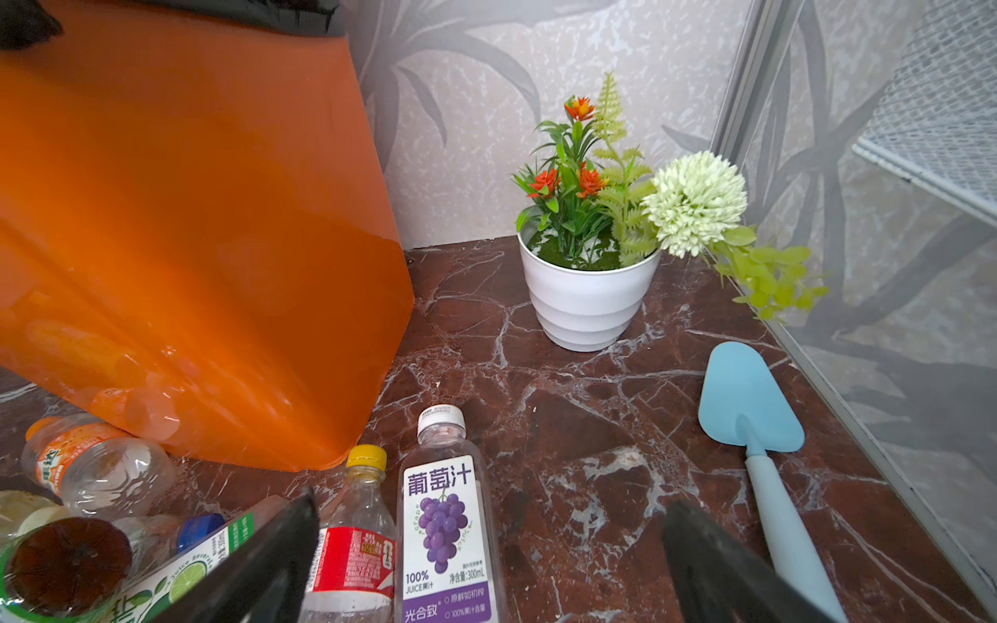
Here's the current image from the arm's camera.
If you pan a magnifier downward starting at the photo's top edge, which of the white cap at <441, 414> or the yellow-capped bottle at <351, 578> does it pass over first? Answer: The white cap.
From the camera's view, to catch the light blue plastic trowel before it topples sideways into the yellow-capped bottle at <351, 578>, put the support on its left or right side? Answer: Left.
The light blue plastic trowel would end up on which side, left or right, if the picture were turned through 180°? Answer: Left.
